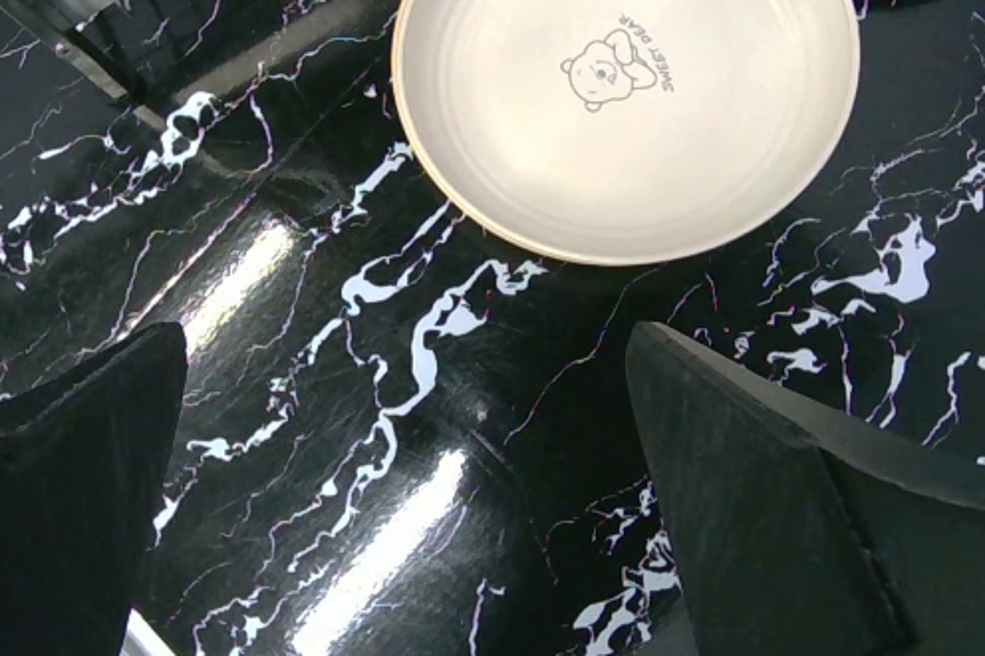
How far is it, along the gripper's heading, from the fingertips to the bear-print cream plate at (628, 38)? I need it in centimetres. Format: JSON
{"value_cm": 22.8}
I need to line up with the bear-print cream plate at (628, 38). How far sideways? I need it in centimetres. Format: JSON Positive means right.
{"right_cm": 10.5}
